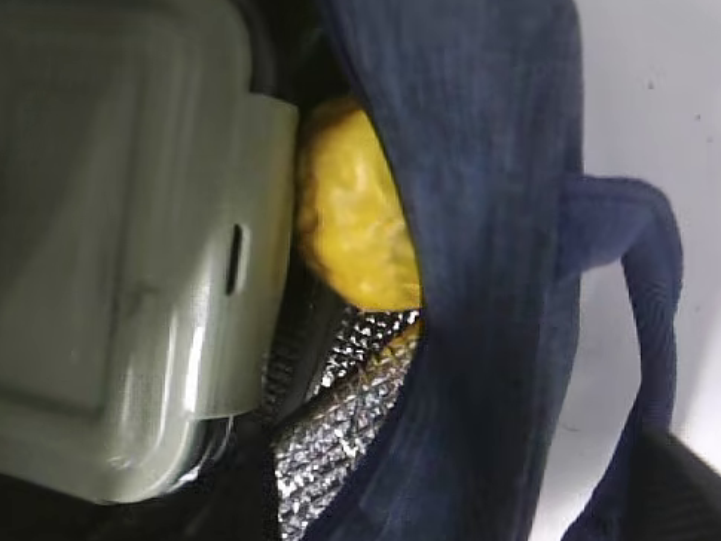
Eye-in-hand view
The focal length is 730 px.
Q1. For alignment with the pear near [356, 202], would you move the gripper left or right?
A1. Left

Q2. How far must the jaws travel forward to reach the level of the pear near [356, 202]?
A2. Approximately 10.4 cm

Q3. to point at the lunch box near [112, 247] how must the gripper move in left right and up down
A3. Left: 8.5 cm, up: 1.3 cm

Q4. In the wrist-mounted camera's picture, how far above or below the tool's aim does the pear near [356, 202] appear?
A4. Up: 1.9 cm

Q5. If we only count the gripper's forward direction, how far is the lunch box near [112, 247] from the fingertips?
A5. Approximately 8.2 cm

